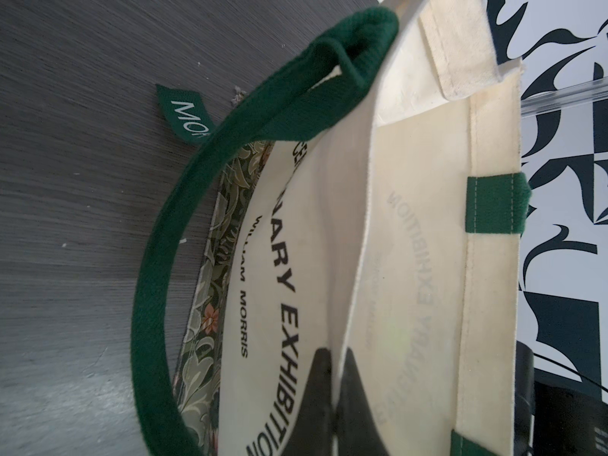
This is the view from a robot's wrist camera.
Euclidean distance, fingertips → the canvas bag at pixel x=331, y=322 (centimetres)?
~2.2 centimeters.

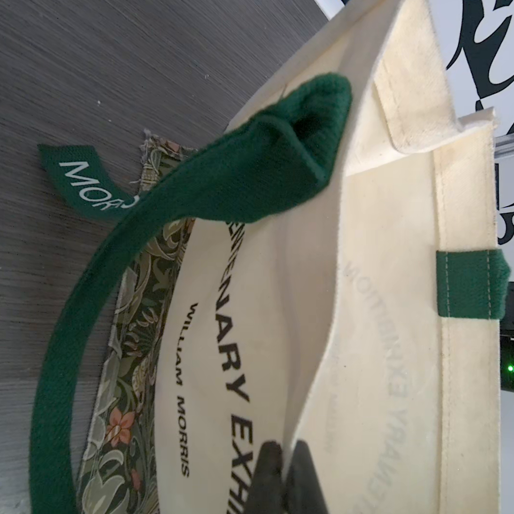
Euclidean distance, fingertips → the canvas bag at pixel x=361, y=331 (centimetres)?
~13.8 centimeters.

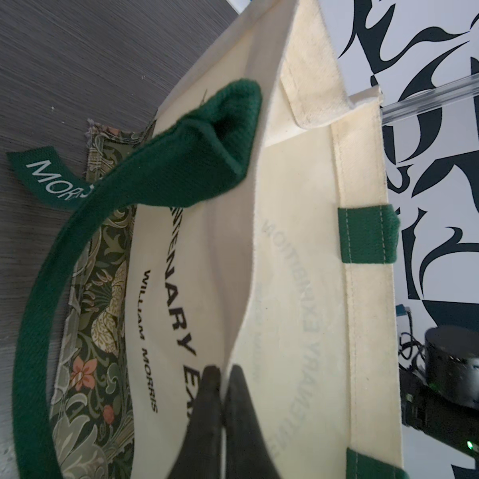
Euclidean distance, fingertips → the canvas bag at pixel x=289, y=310 (centimetres)?
~14.9 centimeters.

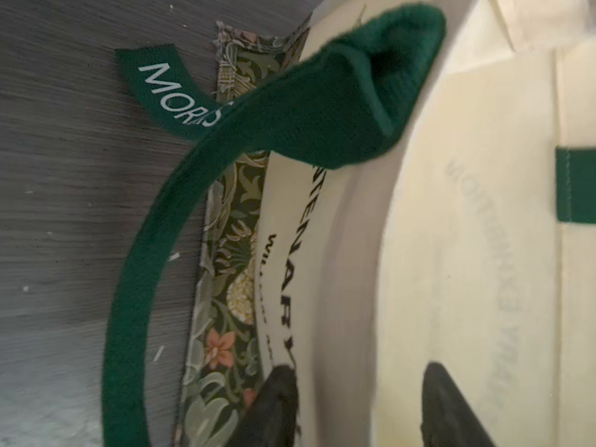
Euclidean distance, fingertips → the canvas bag at pixel x=423, y=260 (centimetres)?
~12.9 centimeters.

